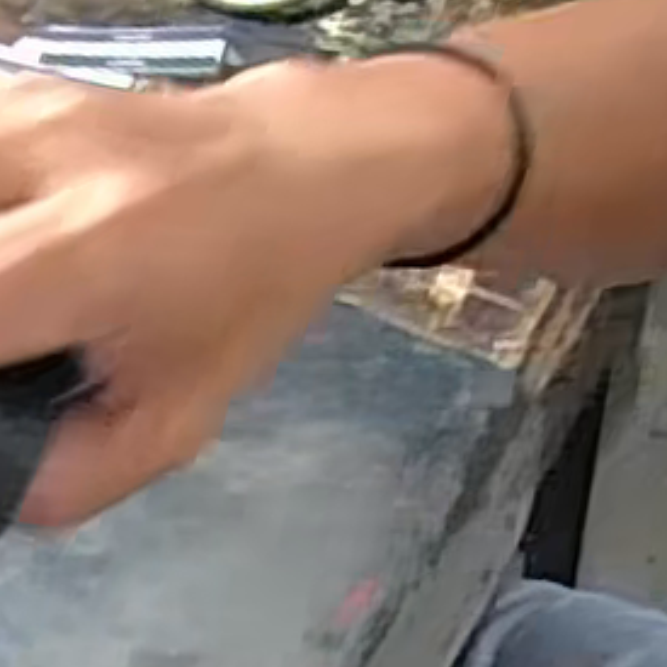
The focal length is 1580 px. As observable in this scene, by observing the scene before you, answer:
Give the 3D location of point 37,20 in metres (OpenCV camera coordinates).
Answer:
(-0.142, -0.150, 0.745)

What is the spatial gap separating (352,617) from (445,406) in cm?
9.4

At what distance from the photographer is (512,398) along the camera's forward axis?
24.11 inches

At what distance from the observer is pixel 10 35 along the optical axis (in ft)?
2.426

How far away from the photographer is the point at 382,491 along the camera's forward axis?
584mm

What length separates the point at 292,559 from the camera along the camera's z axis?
1.841 ft

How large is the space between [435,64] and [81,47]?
37.6 cm

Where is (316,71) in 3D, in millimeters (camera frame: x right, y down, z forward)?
(-4, -61, 367)

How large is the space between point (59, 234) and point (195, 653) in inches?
11.88

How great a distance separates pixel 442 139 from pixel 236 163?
0.226ft

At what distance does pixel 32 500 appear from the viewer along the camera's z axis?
0.302 m

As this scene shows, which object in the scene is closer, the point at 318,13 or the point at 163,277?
the point at 163,277

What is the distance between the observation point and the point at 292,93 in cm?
35.5

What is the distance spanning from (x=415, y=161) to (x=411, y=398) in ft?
0.848

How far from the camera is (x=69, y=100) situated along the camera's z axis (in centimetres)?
30.0

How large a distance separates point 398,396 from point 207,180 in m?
0.310

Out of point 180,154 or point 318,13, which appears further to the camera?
point 318,13

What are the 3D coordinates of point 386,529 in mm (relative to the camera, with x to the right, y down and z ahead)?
(19, 70, 576)

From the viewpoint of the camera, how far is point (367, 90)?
371 millimetres

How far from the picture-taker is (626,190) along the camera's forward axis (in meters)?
0.433
